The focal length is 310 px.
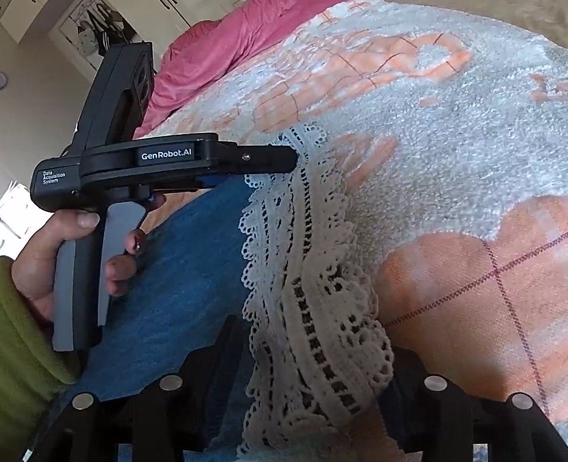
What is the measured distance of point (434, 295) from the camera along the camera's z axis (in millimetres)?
103

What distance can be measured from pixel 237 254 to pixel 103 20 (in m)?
3.641

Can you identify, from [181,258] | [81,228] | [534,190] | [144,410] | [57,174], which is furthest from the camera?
[181,258]

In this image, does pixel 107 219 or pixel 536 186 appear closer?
pixel 536 186

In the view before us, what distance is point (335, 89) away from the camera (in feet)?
0.900

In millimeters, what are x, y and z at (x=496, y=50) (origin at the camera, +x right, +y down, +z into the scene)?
(175, -158, 180)

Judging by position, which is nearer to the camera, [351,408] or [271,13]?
[351,408]

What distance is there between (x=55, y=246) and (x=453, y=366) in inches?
8.97

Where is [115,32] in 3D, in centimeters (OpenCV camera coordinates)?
(-182.6, -213.2, 240.8)

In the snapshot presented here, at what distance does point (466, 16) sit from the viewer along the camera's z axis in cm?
25.3

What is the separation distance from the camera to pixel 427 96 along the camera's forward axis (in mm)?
188

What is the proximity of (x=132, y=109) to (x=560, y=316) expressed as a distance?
24.7 cm

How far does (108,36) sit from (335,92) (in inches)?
137.97

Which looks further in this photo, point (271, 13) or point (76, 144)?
point (271, 13)

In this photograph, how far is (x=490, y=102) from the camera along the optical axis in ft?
0.485

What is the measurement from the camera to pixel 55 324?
16.4 centimetres

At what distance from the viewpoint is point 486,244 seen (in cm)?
10.0

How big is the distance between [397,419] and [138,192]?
187 mm

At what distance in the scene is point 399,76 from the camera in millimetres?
229

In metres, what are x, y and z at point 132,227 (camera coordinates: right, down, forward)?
(-0.098, -0.003, 0.182)

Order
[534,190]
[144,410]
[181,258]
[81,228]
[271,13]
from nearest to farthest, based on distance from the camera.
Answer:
[144,410] → [534,190] → [81,228] → [181,258] → [271,13]

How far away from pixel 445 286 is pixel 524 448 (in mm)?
69

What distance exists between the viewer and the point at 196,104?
2.111 ft
